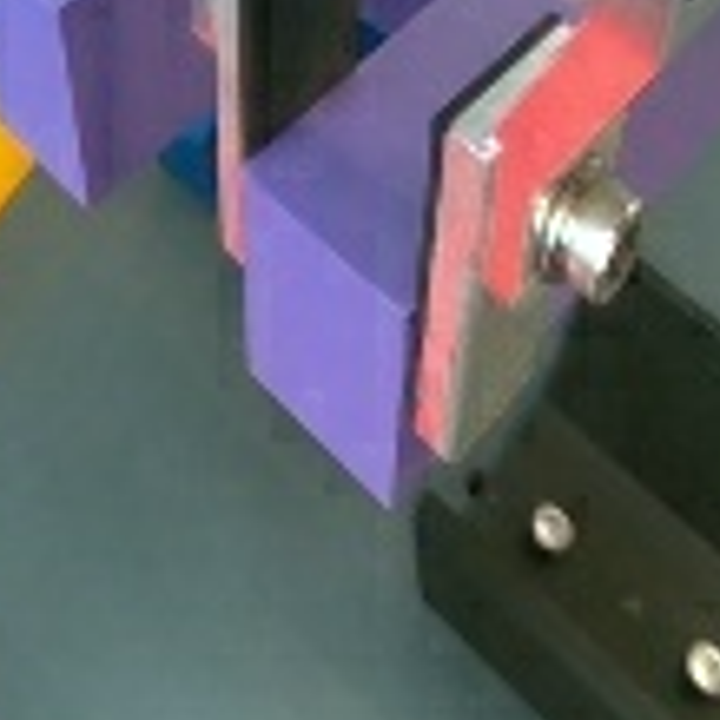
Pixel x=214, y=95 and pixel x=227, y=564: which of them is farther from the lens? pixel x=227, y=564
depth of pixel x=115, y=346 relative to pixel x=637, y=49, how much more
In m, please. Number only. 0.222
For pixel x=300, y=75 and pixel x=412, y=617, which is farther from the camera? pixel x=412, y=617
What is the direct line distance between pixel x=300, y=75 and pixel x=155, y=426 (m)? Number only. 0.187
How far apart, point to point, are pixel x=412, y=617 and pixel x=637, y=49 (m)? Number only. 0.197
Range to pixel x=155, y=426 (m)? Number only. 0.327
